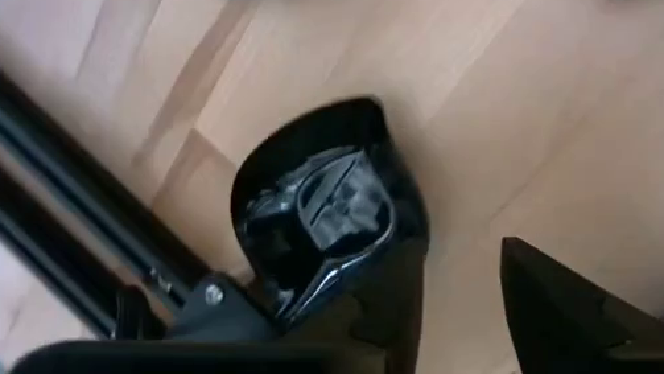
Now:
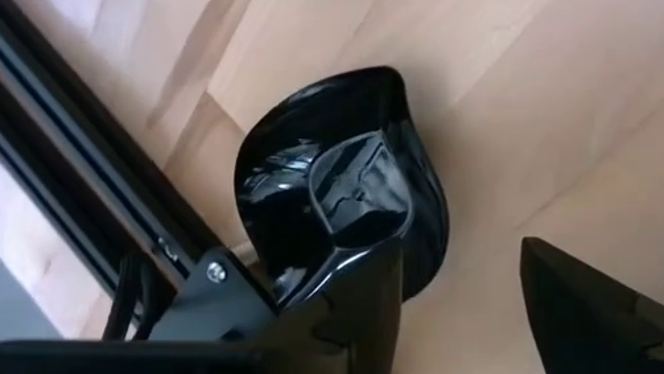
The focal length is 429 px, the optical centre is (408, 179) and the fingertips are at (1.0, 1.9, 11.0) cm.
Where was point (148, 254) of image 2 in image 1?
[138, 287]
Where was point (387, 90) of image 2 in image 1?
[368, 116]
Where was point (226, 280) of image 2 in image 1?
[224, 301]
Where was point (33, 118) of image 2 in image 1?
[9, 166]
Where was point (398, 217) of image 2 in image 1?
[381, 226]
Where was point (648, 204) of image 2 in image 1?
[586, 196]
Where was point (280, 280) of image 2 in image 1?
[280, 292]
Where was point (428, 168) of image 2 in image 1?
[408, 180]
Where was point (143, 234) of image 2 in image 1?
[134, 269]
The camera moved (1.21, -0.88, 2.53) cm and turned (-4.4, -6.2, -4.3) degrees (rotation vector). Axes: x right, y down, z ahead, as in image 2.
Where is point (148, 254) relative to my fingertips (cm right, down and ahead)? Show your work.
In image 1: (138, 287)
Lens distortion: small
With the camera's turn undone = (138, 287) rotated by (4.4, 6.2, 4.3) degrees = (197, 230)
Parallax in x = 197 - 148 = 49 px
Pixels from centre = 197 - 408 = -211 px
Depth = (focal length * move right - pixels from centre * move ahead) / parallax = (429 * 1.21 - (-211) * 2.53) / 49 = (519.09 - (-533.83)) / 49 = 1052.92 / 49 = 21.5 cm
Right of the camera = (x - centre x) * depth / focal length = (148 - 408) * 21.5 / 429 = -13.0 cm
Down from the camera = (y - centre y) * depth / focal length = (254 - 179) * 21.5 / 429 = 3.8 cm
From the fingertips = (right, down, depth) - fingertips = (-13.0, 3.8, 21.5) - (1.0, 1.9, 11.0) = (-14.0, 1.9, 10.5) cm
Would the fingertips close on that exact spot? no
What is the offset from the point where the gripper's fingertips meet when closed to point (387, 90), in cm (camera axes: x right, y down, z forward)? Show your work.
In image 1: (368, 116)
Lens distortion: small
With the camera's turn undone = (368, 116) rotated by (4.4, 6.2, 4.3) degrees = (420, 81)
Parallax in x = 420 - 387 = 33 px
Pixels from centre = 420 - 408 = 12 px
Depth = (focal length * move right - pixels from centre * move ahead) / parallax = (429 * 1.21 - 12 * 2.53) / 33 = (519.09 - 30.36) / 33 = 488.73 / 33 = 14.8 cm
Right of the camera = (x - centre x) * depth / focal length = (387 - 408) * 14.8 / 429 = -0.7 cm
Down from the camera = (y - centre y) * depth / focal length = (90 - 179) * 14.8 / 429 = -3.1 cm
From the fingertips = (right, down, depth) - fingertips = (-0.7, -3.1, 14.8) - (1.0, 1.9, 11.0) = (-1.7, -5.0, 3.8) cm
Would the fingertips close on that exact spot? no
